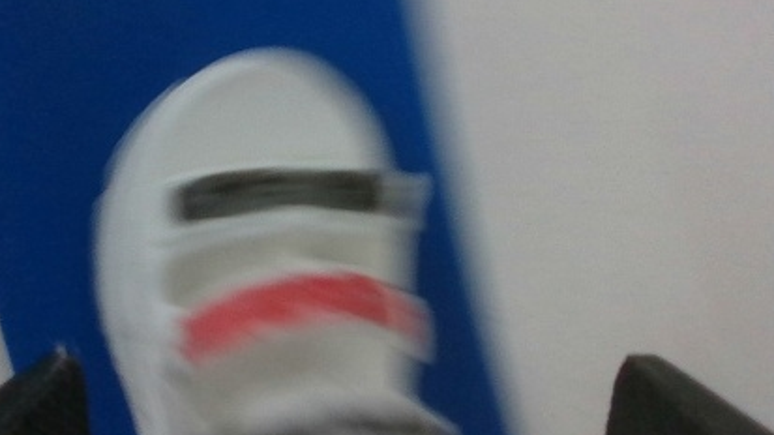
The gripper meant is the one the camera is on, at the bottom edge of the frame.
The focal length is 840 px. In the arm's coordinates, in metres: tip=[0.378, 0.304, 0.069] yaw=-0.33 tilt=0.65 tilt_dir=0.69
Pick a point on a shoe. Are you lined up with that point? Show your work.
Shoe: pixel (265, 182)
Where the gripper would land if lowered vertically: (273, 422)
Error right in the picture: about 0.002 m
Error up in the picture: about 0.045 m
Picture right, in the arm's axes = (cos(yaw), sin(yaw)) = (cos(-0.33), sin(-0.33)) = (0.946, -0.324)
Picture up, in the arm's axes = (-sin(yaw), cos(yaw)) = (0.324, 0.946)
Move = error right * picture right + error up * picture up = 0.002 * (0.946, -0.324) + 0.045 * (0.324, 0.946) = (0.016, 0.042) m
Target = tip + move = (0.378, 0.304) + (0.016, 0.042) = (0.394, 0.346) m
Distance to move = sqrt(0.016^2 + 0.042^2) = 0.045 m
Lined up (within 0.02 m)? 0.045 >= 0.02, so no
